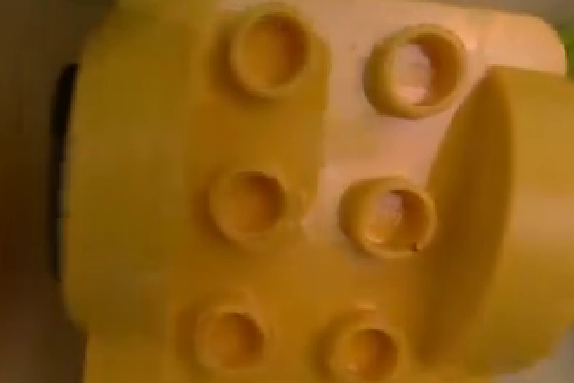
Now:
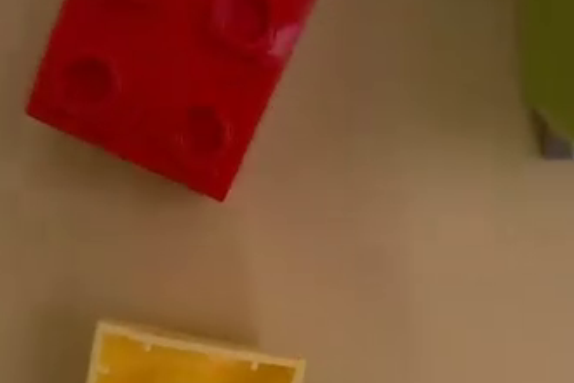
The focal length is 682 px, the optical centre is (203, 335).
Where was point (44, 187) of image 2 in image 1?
out of view
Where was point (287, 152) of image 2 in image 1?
out of view
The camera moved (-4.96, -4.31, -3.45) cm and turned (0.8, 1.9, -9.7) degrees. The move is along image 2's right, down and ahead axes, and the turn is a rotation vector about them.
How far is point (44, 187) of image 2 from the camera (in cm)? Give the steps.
Match in image 1: out of view, so can't triangulate
Estimated depth ≈ 12.0 cm
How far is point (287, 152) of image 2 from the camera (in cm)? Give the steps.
Match in image 1: out of view, so can't triangulate
Estimated depth ≈ 11.8 cm
